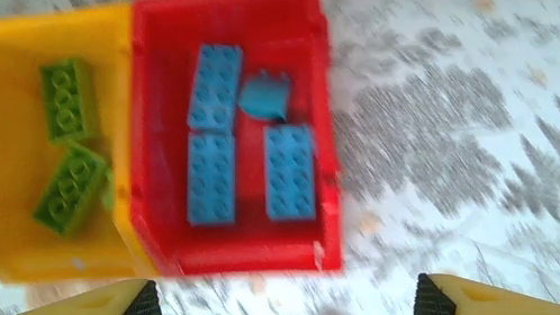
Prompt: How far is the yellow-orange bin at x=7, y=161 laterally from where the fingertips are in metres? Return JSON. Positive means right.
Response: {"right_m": -0.196}

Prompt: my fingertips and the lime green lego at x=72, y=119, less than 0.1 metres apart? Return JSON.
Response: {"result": false}

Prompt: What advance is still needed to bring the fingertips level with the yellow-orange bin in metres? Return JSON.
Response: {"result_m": 0.204}

